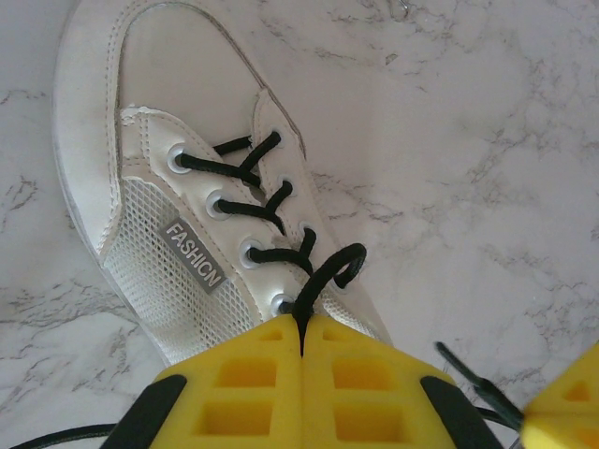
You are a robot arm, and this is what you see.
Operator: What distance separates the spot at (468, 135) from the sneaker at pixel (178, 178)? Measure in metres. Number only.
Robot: 0.248
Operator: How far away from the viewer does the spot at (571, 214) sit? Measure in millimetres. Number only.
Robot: 369
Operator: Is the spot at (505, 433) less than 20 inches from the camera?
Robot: yes
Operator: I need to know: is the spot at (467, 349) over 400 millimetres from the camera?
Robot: no
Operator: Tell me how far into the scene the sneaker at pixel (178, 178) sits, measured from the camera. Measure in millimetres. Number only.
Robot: 120
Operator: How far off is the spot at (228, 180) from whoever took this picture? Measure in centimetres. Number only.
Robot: 12.2
